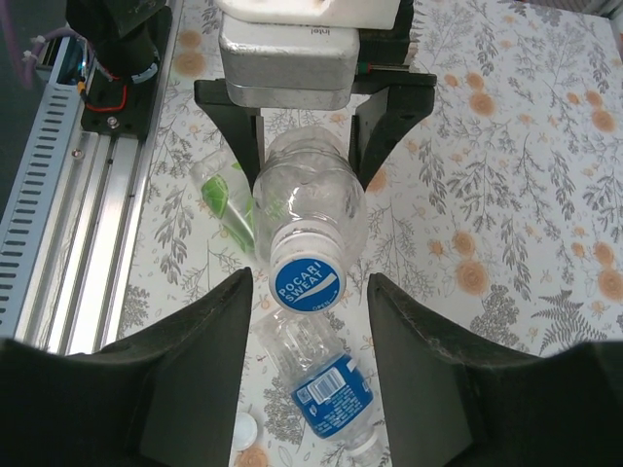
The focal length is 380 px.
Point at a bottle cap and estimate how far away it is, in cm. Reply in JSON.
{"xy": [308, 276], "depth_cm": 14.4}
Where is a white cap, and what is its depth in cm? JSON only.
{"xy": [245, 428], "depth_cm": 35.3}
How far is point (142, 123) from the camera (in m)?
0.43
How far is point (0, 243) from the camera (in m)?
0.37
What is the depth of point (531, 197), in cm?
50.7
